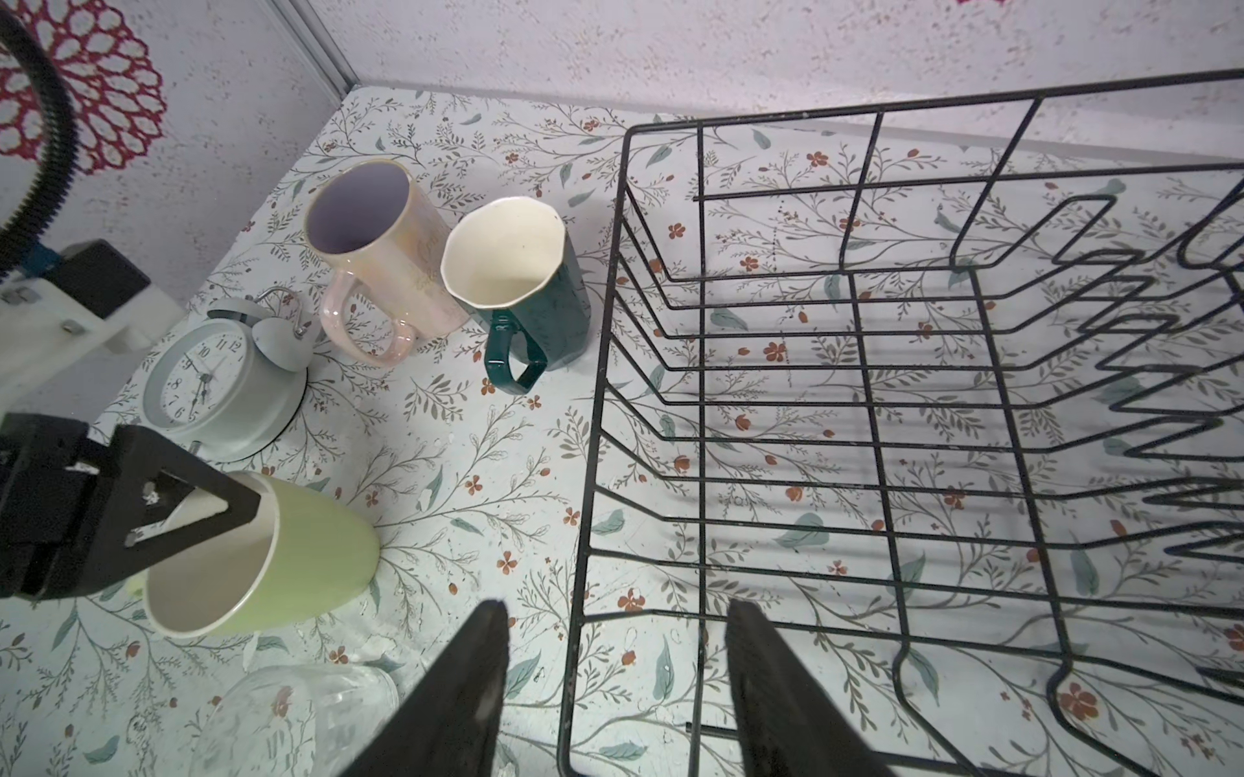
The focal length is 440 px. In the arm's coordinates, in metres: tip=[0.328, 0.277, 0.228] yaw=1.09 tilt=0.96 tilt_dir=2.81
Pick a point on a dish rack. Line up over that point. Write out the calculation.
Dish rack: at (913, 441)
Where the gripper would land: (683, 618)
Offset right in the image ≈ 0.163 m
Offset up in the image ≈ 0.100 m
Image right, in the arm's axes = (cos(yaw), sin(yaw)) = (cos(1.09), sin(1.09)) = (0.462, 0.887)
Image up, in the arm's axes = (-sin(yaw), cos(yaw)) = (-0.887, 0.462)
Move = offset right * image right + offset up * image up = 0.163 * (0.462, 0.887) + 0.100 * (-0.887, 0.462) = (-0.013, 0.191) m
New position = tip + move = (0.328, 0.277) + (-0.013, 0.191) = (0.315, 0.468) m
Length of the move = sqrt((-0.013)^2 + 0.191^2) = 0.191 m
Lined up already (within 0.02 m)? 0.191 >= 0.02, so no
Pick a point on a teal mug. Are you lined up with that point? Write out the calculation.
Teal mug: at (512, 273)
Where the gripper would land: (683, 618)
Offset right in the image ≈ -0.099 m
Offset up in the image ≈ 0.205 m
Image right, in the arm's axes = (cos(yaw), sin(yaw)) = (cos(1.09), sin(1.09)) = (0.462, 0.887)
Image up, in the arm's axes = (-sin(yaw), cos(yaw)) = (-0.887, 0.462)
Move = offset right * image right + offset up * image up = -0.099 * (0.462, 0.887) + 0.205 * (-0.887, 0.462) = (-0.228, 0.007) m
New position = tip + move = (0.328, 0.277) + (-0.228, 0.007) = (0.100, 0.284) m
Length of the move = sqrt((-0.228)^2 + 0.007^2) = 0.228 m
Lined up (within 0.02 m)? 0.228 >= 0.02, so no
